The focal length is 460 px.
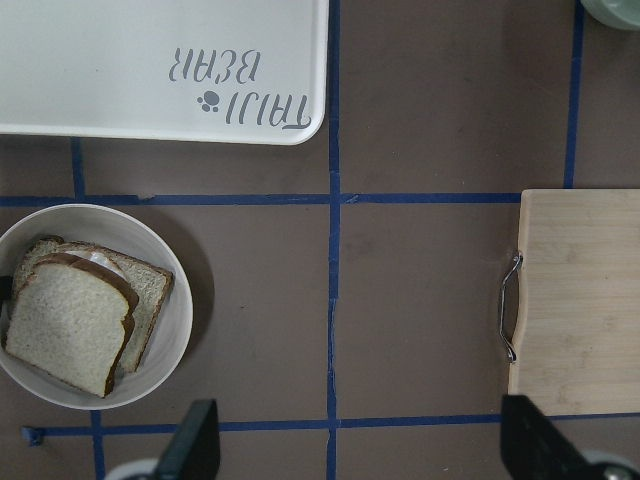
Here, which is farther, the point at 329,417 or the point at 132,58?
the point at 329,417

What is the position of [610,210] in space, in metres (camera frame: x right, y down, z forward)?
(0.285, -0.026, 0.461)

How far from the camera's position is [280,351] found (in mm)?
478

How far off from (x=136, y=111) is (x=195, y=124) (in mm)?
55

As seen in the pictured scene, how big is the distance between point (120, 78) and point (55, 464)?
403 mm

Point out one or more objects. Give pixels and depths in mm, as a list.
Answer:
- plate (175, 340): 455 mm

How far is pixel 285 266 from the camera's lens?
0.465 metres

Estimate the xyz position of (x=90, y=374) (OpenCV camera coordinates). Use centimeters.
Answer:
(-22.4, 13.1, 44.0)

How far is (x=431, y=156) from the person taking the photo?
458 mm

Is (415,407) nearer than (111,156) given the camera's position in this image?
No

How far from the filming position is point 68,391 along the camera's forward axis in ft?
1.502

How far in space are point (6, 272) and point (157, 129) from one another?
7.79 inches

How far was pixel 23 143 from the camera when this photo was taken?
0.434 m

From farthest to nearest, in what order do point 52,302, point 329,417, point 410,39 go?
point 329,417, point 410,39, point 52,302

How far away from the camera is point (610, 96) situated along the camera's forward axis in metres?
0.459

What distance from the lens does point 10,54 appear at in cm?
41.9

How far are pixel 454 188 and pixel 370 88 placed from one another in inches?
5.08

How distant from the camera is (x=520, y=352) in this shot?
1.566ft
